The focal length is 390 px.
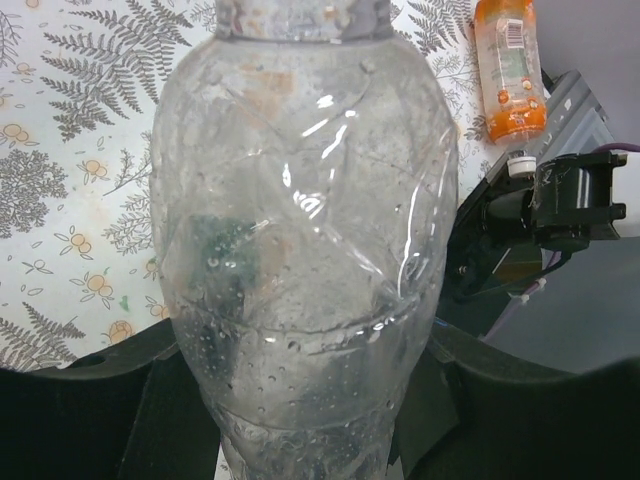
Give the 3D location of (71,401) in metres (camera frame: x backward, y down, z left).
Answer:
(-0.048, 0.020, 0.030)

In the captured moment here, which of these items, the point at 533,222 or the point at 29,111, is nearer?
the point at 29,111

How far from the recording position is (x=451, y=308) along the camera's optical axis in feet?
1.45

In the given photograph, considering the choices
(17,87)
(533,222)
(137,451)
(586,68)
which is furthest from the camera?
(586,68)

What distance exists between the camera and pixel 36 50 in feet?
1.01

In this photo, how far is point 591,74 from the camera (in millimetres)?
561

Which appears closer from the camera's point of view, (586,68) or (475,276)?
(475,276)

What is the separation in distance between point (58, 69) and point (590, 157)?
45.6 centimetres

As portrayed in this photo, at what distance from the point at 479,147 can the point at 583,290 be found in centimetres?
25.2

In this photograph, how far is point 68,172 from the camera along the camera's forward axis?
1.013ft

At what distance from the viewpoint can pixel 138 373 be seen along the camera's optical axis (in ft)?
0.21

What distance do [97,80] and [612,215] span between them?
17.50 inches

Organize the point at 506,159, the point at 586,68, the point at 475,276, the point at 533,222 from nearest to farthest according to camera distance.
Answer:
the point at 533,222, the point at 475,276, the point at 506,159, the point at 586,68

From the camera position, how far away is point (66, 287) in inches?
11.81

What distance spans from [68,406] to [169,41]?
377mm

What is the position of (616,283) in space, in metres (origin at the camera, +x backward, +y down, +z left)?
(-0.562, 0.058, -0.441)

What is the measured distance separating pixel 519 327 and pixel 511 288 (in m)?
0.05

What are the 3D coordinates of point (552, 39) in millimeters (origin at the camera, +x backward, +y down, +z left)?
(-554, -292, -344)

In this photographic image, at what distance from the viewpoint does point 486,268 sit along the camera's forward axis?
46.0 cm

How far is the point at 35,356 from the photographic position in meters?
0.29

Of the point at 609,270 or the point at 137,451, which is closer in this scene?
the point at 137,451

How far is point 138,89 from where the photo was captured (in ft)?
1.10

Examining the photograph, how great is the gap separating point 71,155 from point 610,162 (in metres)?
0.45
